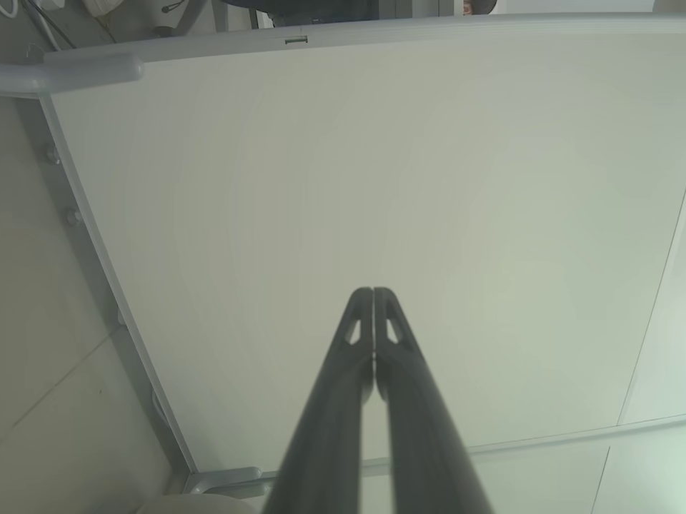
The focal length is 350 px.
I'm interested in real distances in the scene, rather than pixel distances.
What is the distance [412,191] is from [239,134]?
0.322 meters

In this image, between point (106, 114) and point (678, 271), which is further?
point (678, 271)

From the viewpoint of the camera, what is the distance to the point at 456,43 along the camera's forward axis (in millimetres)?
570

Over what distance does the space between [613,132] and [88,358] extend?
112.2 cm

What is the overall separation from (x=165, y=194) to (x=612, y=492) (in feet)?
4.981

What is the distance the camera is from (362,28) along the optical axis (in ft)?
1.845

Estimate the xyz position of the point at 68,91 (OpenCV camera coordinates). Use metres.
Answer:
(-0.448, -0.272, 0.604)

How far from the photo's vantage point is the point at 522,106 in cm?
60.2

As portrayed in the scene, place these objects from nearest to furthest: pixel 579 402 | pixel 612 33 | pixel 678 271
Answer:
pixel 612 33
pixel 678 271
pixel 579 402

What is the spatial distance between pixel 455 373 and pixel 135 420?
0.769 m

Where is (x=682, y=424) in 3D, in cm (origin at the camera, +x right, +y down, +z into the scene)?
(100.0, 49.4, 87.5)

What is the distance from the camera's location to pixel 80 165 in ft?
2.137

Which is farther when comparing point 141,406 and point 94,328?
point 141,406

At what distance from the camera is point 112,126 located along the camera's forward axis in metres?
0.627

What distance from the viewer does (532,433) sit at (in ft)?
2.906

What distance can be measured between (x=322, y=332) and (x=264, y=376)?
0.603 ft

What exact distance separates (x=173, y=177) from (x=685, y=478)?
171.0 cm

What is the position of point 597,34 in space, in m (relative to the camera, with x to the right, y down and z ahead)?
(0.438, -0.388, 0.560)

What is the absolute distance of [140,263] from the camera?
0.717 meters

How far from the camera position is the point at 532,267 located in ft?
2.334

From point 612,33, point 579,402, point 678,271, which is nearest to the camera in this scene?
point 612,33

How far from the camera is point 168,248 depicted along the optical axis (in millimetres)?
704
